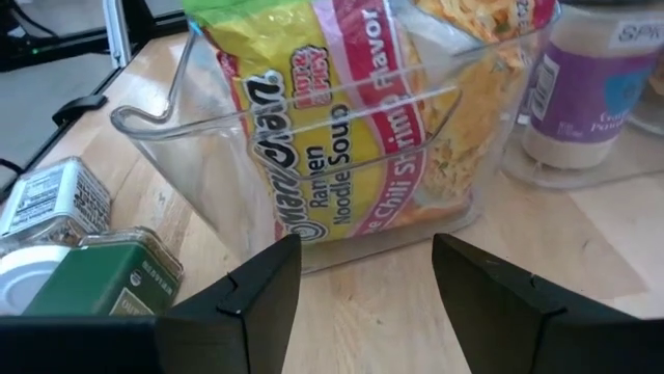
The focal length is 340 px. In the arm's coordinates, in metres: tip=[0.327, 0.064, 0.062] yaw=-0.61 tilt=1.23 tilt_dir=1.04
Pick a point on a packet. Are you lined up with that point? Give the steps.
Packet: pixel (301, 48)
Where the gripper would land, going straight down: (386, 337)
Error right in the picture ≈ -0.009 m
Error up in the picture ≈ 0.027 m
Picture right, in the arm's axes = (cos(yaw), sin(yaw)) = (cos(-0.61), sin(-0.61)) = (0.820, -0.573)
Picture up, in the arm's axes = (-sin(yaw), cos(yaw)) = (0.573, 0.820)
Move = error right × picture right + error up × picture up = -0.009 × (0.820, -0.573) + 0.027 × (0.573, 0.820) = (0.008, 0.027) m
New position = tip + move = (0.327, 0.064) + (0.008, 0.027) = (0.335, 0.091) m
Distance to move = √(0.008² + 0.027²) = 0.028 m
Lined up (within 0.02 m)? 0.028 ≥ 0.02, so no
